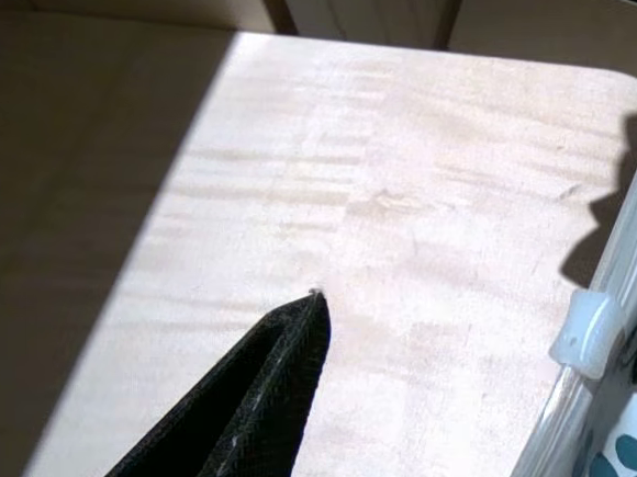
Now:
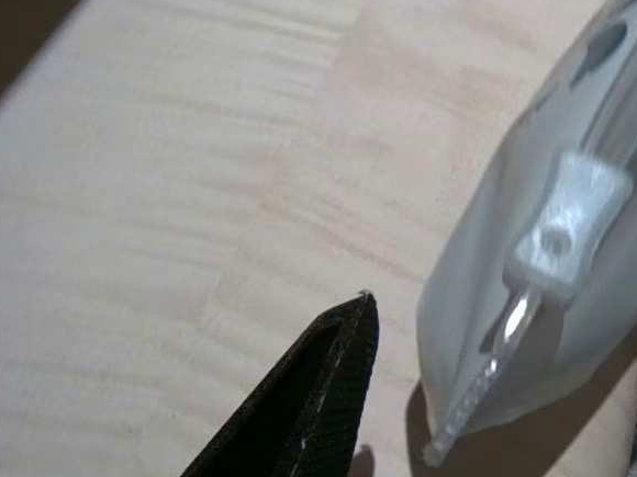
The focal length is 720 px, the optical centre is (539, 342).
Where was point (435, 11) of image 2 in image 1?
[386, 267]
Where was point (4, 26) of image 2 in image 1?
[32, 379]
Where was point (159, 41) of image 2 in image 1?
[150, 363]
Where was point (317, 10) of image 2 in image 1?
[280, 295]
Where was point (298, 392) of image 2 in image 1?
on the gripper
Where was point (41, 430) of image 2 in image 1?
out of view
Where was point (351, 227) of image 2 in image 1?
out of view
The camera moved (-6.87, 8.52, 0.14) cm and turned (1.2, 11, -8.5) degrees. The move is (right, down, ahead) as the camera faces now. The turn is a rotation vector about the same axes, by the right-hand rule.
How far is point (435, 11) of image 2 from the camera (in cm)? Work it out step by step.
Match in image 1: (386, 267)
Lens distortion: small
Without the rotation = (386, 267) rotated by (-1.2, -11, 8.5) degrees = (247, 244)
Shift in y = 244 - 11 = 233 px
Pixels from centre = 244 - 342 = -98 px
Depth = (focal length * move down - pixels from centre * move ahead) / shift = (720 * 8.52 - (-98) * 0.14) / 233 = (6134.4 - (-13.72)) / 233 = 6148.12 / 233 = 26.4 cm
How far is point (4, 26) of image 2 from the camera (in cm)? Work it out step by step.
Match in image 1: (32, 379)
Lens distortion: too large to triangulate
Depth: about 21.9 cm
